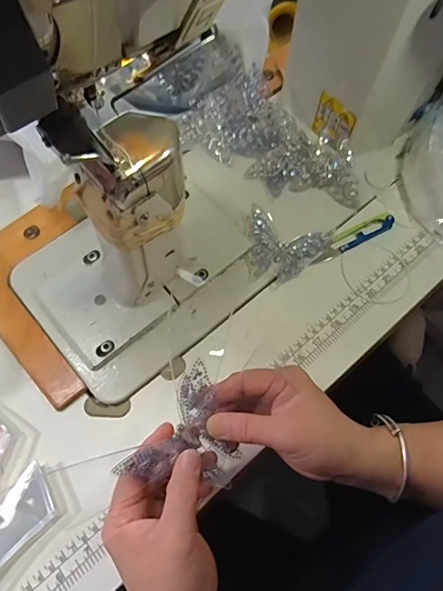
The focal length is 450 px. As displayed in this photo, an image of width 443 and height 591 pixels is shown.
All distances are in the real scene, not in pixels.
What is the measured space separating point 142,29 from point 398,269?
0.338 metres

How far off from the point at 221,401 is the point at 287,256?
0.185 m

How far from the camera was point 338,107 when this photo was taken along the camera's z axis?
1.530 feet

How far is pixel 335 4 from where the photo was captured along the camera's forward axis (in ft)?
1.285

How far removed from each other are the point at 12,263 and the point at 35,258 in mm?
23

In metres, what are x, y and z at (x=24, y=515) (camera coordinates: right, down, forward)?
(-0.160, 0.179, 0.366)

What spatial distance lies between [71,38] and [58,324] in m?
0.289

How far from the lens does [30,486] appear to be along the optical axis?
375 mm

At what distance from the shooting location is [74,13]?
171 mm

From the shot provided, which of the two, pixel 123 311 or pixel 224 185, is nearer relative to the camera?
pixel 123 311

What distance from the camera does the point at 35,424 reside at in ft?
1.318

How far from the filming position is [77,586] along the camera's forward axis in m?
0.341

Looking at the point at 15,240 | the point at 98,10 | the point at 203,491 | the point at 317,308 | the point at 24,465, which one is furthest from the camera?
the point at 317,308

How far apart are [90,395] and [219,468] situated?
15.1 centimetres

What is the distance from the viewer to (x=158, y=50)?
0.763ft

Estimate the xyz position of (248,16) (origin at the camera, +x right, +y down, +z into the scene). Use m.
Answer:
(0.029, -0.297, 0.477)

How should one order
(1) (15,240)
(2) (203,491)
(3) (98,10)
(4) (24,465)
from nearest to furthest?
(3) (98,10)
(2) (203,491)
(4) (24,465)
(1) (15,240)

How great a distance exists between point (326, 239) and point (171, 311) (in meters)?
0.176

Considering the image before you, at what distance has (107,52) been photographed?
20.3 centimetres

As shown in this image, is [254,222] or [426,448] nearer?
[426,448]

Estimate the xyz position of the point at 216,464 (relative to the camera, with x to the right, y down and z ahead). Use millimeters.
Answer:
(-4, 123, 323)

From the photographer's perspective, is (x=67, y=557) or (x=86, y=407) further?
(x=86, y=407)

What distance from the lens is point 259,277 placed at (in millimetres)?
450
